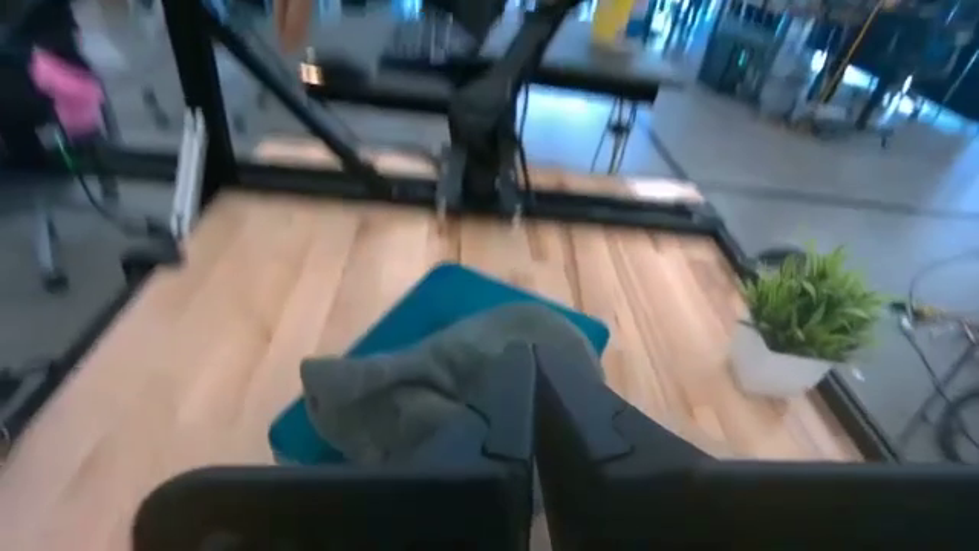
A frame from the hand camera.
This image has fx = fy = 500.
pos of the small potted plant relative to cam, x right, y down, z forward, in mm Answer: (293, 26, 439)
